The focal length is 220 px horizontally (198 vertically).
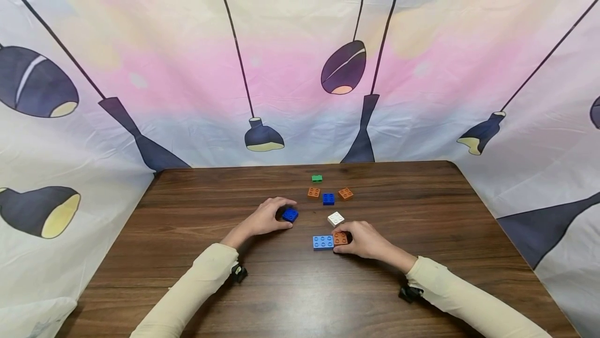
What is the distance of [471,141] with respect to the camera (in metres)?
0.626

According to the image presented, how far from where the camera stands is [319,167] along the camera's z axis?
2.492 ft

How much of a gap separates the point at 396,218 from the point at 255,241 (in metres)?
0.378

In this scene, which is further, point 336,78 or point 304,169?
point 304,169

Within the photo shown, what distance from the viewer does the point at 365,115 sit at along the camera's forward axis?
1.956 ft

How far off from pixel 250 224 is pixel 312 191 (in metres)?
0.217

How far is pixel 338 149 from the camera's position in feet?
2.239

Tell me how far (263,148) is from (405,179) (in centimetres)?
45.3

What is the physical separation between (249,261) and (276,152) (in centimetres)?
34.2

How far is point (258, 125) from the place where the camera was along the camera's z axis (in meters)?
0.588

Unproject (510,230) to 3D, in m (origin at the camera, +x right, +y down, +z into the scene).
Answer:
(0.511, 0.172, 0.554)

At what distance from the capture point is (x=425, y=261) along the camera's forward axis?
412 mm

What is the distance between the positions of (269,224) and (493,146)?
1.950ft

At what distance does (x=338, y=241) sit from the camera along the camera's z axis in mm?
520

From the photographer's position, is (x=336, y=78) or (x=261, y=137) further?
(x=261, y=137)

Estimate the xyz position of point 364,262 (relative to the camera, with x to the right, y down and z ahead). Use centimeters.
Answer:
(13.4, 24.3, 51.5)

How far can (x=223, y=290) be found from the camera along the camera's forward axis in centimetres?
47.9

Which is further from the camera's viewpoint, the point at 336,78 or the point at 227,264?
the point at 336,78

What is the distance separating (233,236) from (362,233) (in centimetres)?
27.3

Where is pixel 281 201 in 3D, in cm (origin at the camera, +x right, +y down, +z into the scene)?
(-6.6, 9.4, 56.5)

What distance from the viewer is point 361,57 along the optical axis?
46.5cm

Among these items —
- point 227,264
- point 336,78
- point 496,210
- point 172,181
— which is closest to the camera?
point 227,264

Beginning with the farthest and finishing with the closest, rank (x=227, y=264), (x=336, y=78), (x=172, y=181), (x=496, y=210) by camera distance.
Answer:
(x=172, y=181) > (x=496, y=210) > (x=336, y=78) > (x=227, y=264)
